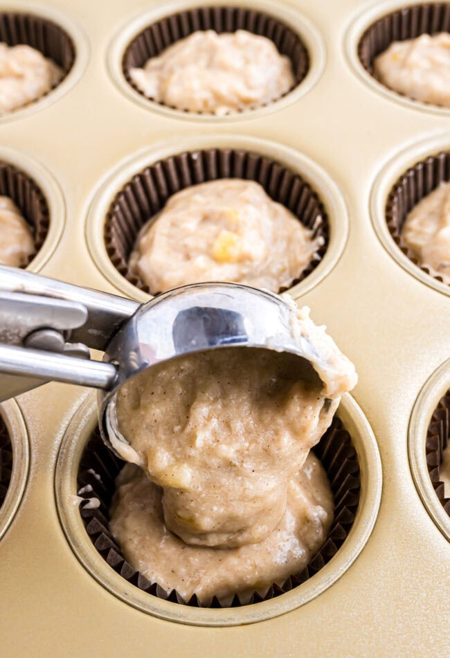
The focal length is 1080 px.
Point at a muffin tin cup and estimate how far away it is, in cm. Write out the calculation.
Position in the image: (152, 597)
Edge pixels: (64, 528), (376, 511)
Apparent size = sqrt((376 - 64)^2 + (528 - 511)^2) = 312 px
Physical size: about 7.7 cm
Distance from the camera = focal length * physical size / apparent size = 1080 * 7.7 / 312 = 26.7 cm
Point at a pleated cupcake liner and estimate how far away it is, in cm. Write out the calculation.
Position in the image: (111, 553)
Edge pixels: (82, 519), (356, 505)
Apparent size = sqrt((356 - 82)^2 + (519 - 505)^2) = 274 px
Physical size: about 7.0 cm
Distance from the camera = focal length * physical size / apparent size = 1080 * 7.0 / 274 = 27.6 cm
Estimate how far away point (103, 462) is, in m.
0.287
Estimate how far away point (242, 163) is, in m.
0.359
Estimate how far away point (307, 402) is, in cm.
24.6
